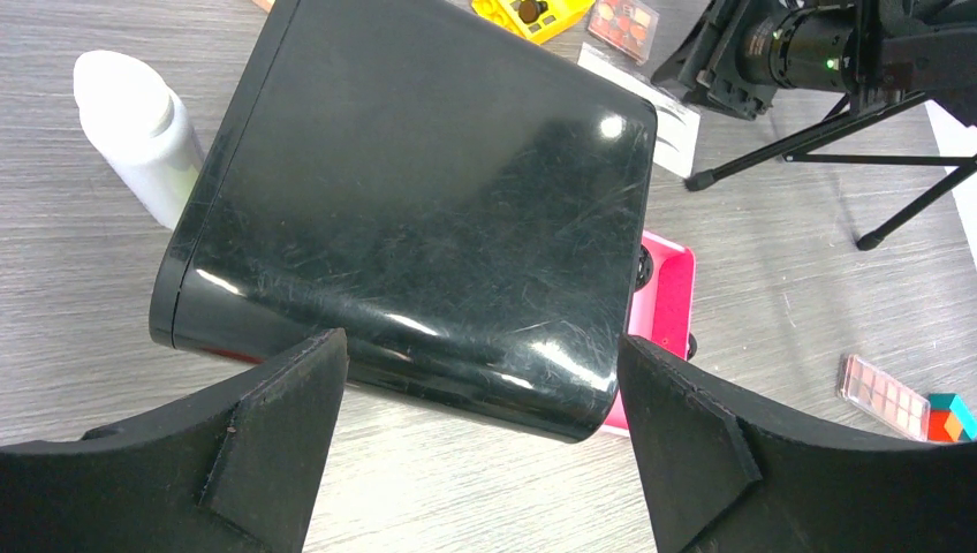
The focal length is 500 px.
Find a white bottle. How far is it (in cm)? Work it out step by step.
Location: (137, 127)
Endpoints: (106, 159), (179, 98)
Size in pixels = sqrt((179 - 106)^2 + (159 - 98)^2) = 95 px
True size ≈ 4.4 cm
Depth = focal length * true size / size in pixels = 500 * 4.4 / 95 = 23.2 cm
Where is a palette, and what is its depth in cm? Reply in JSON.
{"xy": [870, 388], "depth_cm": 55.1}
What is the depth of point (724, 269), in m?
0.509
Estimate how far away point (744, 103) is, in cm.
44.4
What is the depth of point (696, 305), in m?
0.486
